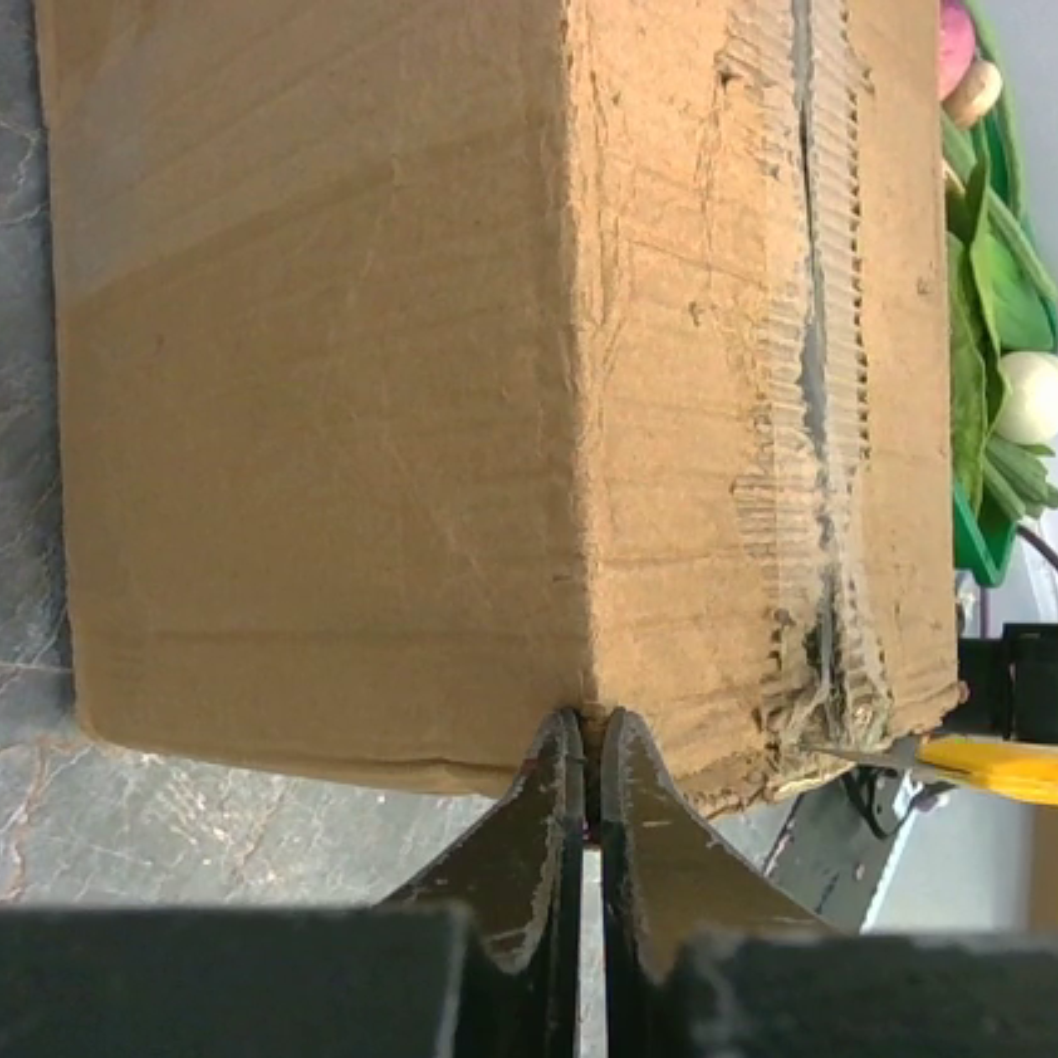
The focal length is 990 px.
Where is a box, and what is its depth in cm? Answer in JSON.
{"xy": [501, 332], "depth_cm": 14.5}
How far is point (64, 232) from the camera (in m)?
0.23
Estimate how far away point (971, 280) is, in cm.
50.4
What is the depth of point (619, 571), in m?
0.15
